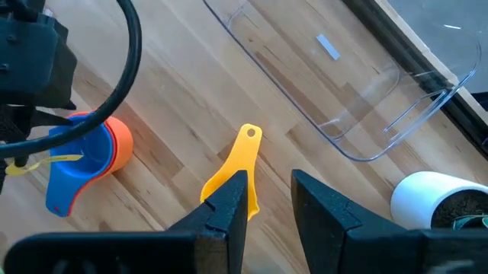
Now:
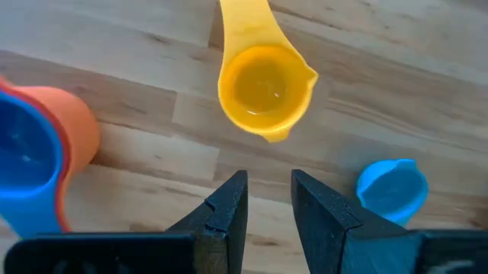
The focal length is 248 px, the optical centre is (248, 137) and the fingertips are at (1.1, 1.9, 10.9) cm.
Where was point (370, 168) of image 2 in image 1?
out of view
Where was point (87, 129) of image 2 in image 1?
[125, 154]
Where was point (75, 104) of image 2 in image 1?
[128, 137]
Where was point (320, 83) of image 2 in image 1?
[260, 213]
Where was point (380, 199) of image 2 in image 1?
out of view
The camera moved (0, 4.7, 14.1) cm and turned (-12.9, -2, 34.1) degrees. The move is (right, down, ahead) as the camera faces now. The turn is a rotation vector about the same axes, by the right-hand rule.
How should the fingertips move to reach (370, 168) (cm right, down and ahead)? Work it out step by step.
Same point in image 1: out of view, so can't triangulate
Estimated depth ≈ 24.1 cm
Right of the camera = (x − centre x) × depth / focal length = (370 − 248) × 24.1 / 248 = 11.9 cm
Down from the camera = (y − centre y) × depth / focal length = (168 − 137) × 24.1 / 248 = 3.0 cm
Offset = (right, down, depth) − fingertips = (11.9, 3.0, 24.1) − (1.1, 1.9, 10.9) = (10.8, 1.1, 13.2) cm
Between the fingers? no
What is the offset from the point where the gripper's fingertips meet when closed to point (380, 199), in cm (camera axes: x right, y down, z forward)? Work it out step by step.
Same point in image 1: out of view, so can't triangulate
Estimated depth ≈ 23.4 cm
Right of the camera = (x − centre x) × depth / focal length = (380 − 248) × 23.4 / 248 = 12.5 cm
Down from the camera = (y − centre y) × depth / focal length = (199 − 137) × 23.4 / 248 = 5.8 cm
Offset = (right, down, depth) − fingertips = (12.5, 5.8, 23.4) − (1.1, 1.9, 10.9) = (11.4, 3.9, 12.5) cm
Between the fingers? no
